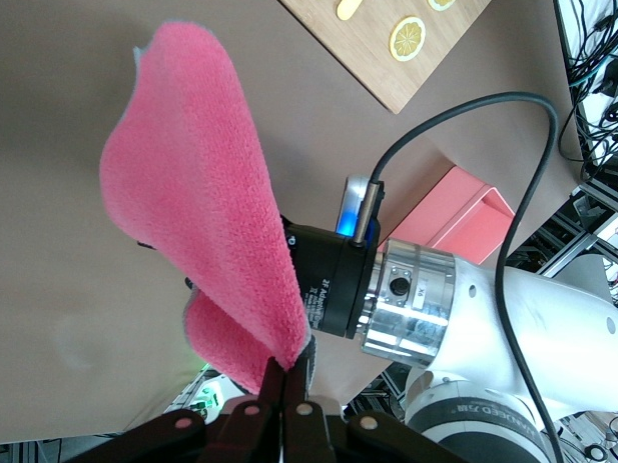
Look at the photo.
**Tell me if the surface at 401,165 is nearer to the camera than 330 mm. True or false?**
False.

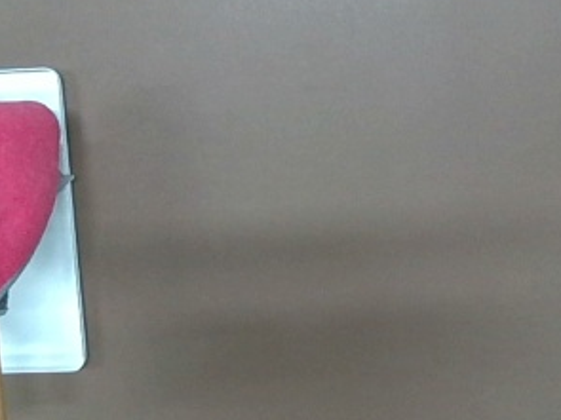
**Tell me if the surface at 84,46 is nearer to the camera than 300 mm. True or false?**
False.

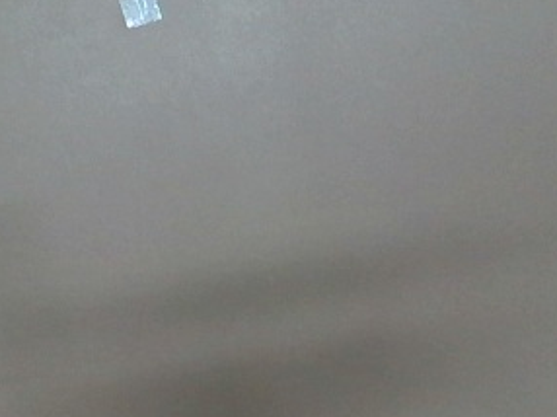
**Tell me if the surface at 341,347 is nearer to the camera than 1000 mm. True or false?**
True.

